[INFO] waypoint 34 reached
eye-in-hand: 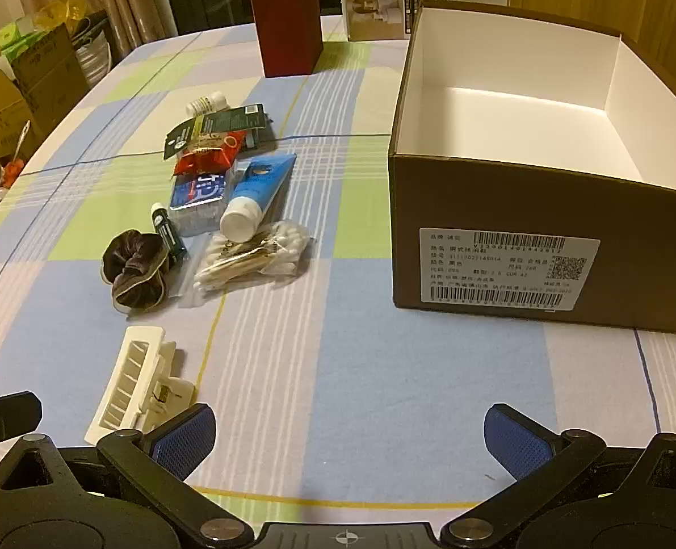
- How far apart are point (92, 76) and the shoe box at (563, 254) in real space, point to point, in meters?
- About 1.708 meters
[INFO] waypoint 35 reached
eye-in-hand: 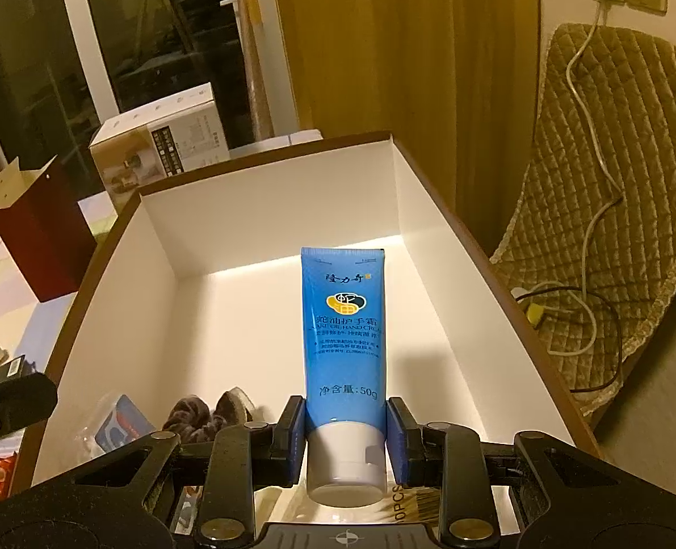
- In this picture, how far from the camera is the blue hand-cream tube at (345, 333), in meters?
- About 0.155 meters
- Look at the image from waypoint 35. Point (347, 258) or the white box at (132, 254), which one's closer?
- Point (347, 258)
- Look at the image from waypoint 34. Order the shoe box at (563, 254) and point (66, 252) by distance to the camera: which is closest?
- The shoe box at (563, 254)
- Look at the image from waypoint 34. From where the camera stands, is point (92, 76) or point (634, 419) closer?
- Point (634, 419)
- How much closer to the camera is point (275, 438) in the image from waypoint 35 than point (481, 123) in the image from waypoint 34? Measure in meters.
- 0.323 meters
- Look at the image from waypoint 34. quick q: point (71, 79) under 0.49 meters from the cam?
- No
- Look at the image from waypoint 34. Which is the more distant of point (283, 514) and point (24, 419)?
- Point (283, 514)
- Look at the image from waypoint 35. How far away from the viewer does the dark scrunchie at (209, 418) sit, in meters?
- About 0.268 meters
